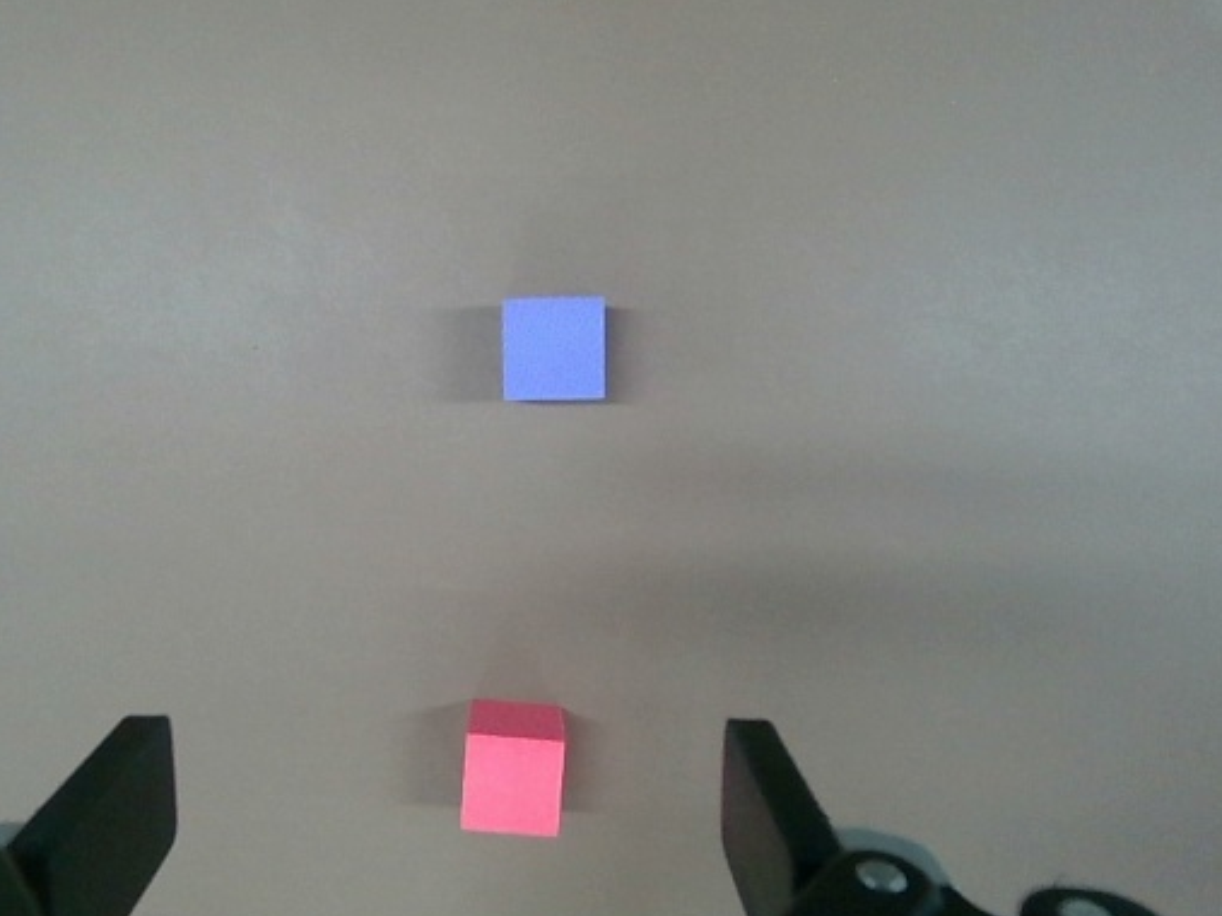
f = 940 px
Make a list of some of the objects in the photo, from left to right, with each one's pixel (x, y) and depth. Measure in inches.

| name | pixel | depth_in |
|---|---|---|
| pink cube | [514, 750] | 22.5 |
| blue cube | [553, 348] | 21.9 |

